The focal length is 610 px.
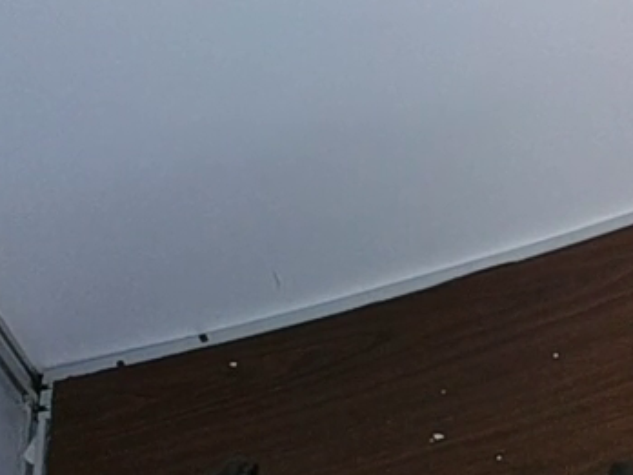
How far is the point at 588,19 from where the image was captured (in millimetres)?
523

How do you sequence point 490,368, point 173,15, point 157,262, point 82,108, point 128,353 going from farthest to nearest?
point 128,353
point 157,262
point 490,368
point 82,108
point 173,15

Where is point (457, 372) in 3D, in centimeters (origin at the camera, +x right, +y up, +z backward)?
(12.6, -12.5, -54.3)

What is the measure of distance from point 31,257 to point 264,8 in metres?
0.328

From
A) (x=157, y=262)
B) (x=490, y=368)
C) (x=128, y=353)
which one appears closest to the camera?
(x=490, y=368)

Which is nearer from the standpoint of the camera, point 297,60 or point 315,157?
point 297,60

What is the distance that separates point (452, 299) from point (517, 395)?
13.8 cm

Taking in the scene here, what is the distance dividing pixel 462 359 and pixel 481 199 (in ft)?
0.572

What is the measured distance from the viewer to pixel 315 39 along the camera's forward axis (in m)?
0.495

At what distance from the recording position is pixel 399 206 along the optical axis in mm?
611

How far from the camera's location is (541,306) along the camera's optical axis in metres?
0.582

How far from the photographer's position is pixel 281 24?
483 mm

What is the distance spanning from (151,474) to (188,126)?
0.307m

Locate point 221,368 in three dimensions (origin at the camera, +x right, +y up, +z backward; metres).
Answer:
(-0.096, -0.130, -0.599)

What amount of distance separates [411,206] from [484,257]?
0.371 feet

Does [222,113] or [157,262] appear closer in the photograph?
[222,113]

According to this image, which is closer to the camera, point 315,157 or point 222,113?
point 222,113

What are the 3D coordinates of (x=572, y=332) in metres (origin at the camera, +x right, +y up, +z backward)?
(0.243, -0.095, -0.550)

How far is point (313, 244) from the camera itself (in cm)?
61.9

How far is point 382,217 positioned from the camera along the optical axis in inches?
24.21

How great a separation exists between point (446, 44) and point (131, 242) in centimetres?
34.9

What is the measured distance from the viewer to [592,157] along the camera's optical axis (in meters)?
0.622

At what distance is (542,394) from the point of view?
0.504 m
